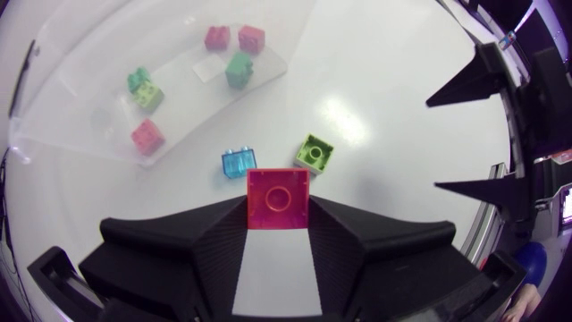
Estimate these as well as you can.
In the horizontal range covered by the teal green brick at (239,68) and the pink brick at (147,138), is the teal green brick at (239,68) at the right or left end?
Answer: right
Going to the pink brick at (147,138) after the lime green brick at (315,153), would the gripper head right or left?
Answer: left
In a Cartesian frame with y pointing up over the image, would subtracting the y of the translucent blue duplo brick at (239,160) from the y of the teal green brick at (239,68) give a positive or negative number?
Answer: positive
